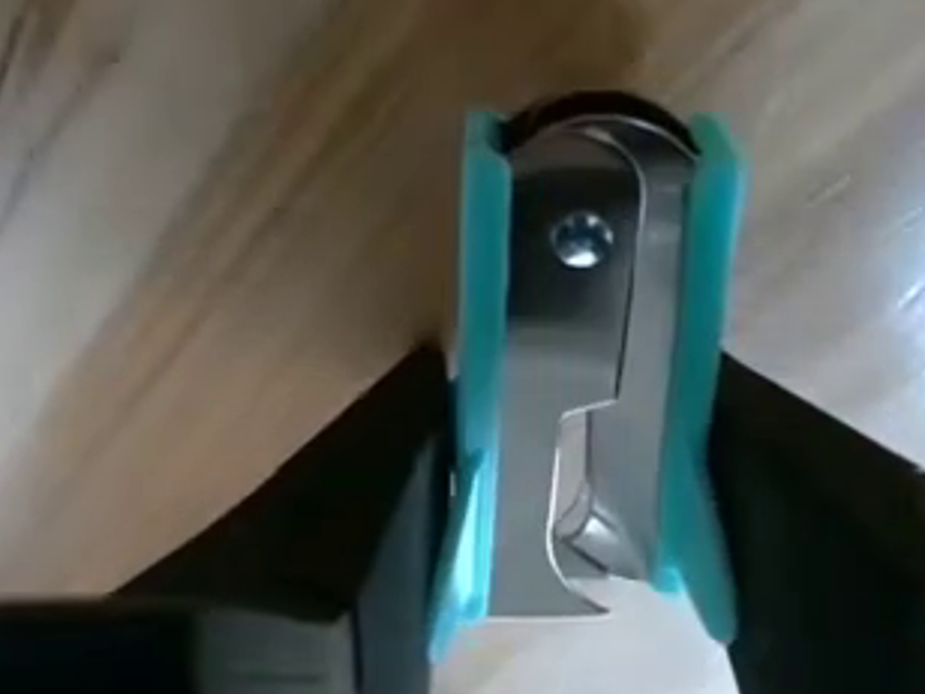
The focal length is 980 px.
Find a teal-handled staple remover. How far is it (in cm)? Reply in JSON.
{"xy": [602, 184], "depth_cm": 7.8}
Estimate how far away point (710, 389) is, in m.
0.087
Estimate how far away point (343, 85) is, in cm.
9.2
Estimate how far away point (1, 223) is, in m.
0.100
